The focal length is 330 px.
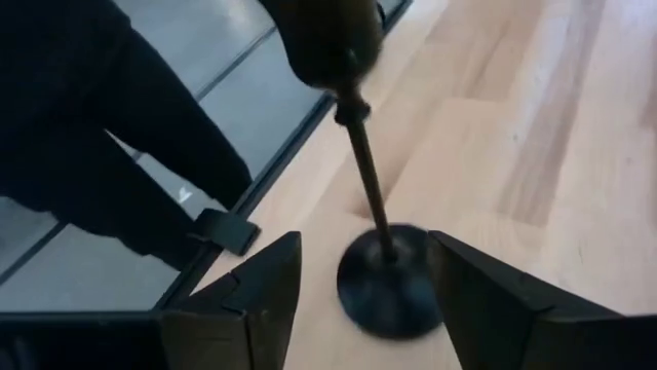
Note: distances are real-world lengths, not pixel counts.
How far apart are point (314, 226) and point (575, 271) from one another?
0.161 meters

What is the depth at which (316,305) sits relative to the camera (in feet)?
0.696

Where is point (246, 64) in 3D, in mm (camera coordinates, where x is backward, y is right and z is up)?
(-2277, -580, 839)

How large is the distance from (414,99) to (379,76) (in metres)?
0.054

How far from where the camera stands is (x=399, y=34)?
1.201 ft

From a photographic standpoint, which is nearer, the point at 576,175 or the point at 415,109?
the point at 576,175

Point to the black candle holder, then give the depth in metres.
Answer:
(385, 283), 0.191 metres

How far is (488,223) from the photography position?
209 mm

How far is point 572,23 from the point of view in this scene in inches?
11.51

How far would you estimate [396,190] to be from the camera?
0.245m

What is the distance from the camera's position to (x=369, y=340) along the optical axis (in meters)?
0.190

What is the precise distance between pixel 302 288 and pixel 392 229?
0.234 feet

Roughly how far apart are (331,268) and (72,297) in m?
1.578

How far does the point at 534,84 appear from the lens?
0.264 m

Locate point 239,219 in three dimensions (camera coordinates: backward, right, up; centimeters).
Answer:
(-25.8, -7.1, -2.5)

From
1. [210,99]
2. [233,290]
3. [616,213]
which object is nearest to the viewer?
[233,290]

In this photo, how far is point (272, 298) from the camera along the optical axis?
73 mm

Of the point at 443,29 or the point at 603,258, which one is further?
the point at 443,29
